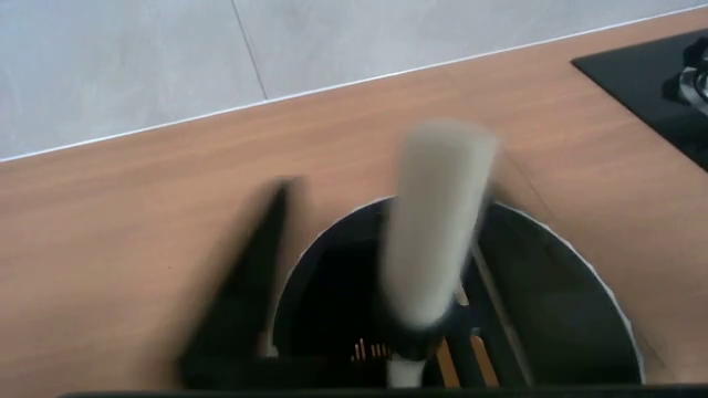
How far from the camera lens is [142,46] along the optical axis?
1.628 ft

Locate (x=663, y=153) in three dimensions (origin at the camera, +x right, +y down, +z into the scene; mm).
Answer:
(403, -67, 465)

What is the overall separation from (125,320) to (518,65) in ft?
2.236

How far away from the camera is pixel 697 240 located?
0.383 metres

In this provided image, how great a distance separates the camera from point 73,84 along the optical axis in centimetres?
51.3

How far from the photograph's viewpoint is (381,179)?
45.8 cm

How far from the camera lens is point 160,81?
0.538 m

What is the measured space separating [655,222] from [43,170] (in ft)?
2.622

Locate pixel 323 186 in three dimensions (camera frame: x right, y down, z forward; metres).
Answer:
(-0.041, -0.022, 0.455)

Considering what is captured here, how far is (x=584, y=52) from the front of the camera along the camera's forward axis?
2.027 feet

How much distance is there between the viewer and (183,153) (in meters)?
0.514

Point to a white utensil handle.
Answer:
(434, 220)

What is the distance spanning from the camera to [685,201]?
415mm

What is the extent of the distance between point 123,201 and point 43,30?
247 mm

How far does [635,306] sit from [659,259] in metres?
0.072

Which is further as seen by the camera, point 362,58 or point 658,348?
point 362,58

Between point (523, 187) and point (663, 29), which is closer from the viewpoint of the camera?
point (523, 187)
